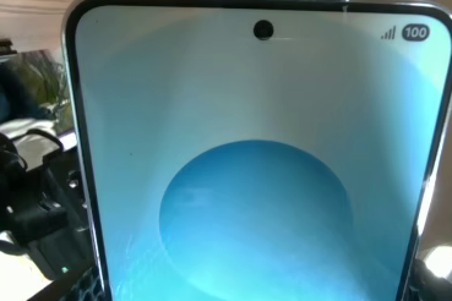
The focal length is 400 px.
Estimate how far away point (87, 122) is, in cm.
7.3
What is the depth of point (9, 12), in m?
0.42
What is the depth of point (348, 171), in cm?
7.6
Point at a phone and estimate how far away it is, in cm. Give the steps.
Pixel: (261, 102)
Endpoints: (83, 176), (434, 176)
Size in the image = 434 - 83 = 351 px
Actual size ≈ 6.8 cm
Distance = focal length · actual size / size in the image = 400 · 6.8 / 351 = 7.7 cm
